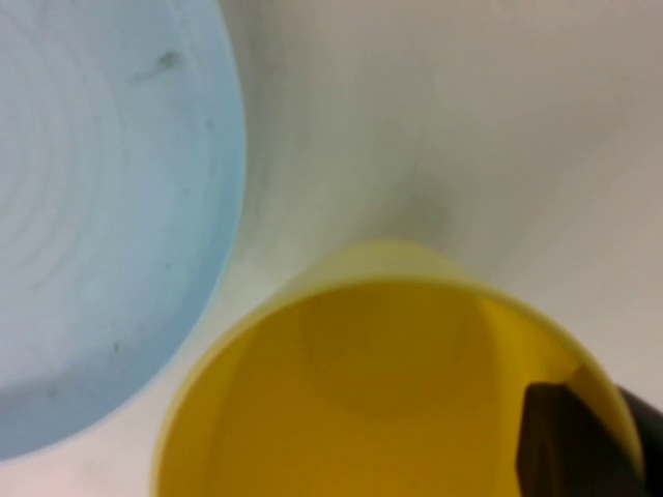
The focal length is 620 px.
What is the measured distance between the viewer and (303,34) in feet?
0.624

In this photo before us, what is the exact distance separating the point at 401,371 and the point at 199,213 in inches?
3.10

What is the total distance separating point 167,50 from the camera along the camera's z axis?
0.600 feet

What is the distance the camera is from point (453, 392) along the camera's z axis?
0.593 ft

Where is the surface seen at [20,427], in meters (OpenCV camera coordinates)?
(-0.100, 0.057, 0.209)

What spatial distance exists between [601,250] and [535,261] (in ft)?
0.076

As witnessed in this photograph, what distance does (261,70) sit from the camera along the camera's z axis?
7.47 inches

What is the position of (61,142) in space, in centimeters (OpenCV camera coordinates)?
(-7.8, -3.4, 18.9)

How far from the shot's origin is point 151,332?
20.4 centimetres

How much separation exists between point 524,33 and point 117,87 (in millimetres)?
124

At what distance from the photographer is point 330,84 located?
7.72 inches

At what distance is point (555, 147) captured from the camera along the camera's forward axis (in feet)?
0.674

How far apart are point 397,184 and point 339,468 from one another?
0.300ft

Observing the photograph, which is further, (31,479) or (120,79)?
(31,479)

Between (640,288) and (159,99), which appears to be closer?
(159,99)

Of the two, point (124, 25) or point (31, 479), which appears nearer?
point (124, 25)

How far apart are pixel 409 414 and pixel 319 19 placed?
4.75 inches

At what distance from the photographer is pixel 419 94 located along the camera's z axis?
0.199 m

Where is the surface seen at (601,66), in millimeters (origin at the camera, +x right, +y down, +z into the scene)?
(87, -60, 199)

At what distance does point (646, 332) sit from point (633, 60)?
0.095 metres

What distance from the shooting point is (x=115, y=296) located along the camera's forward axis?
0.665ft
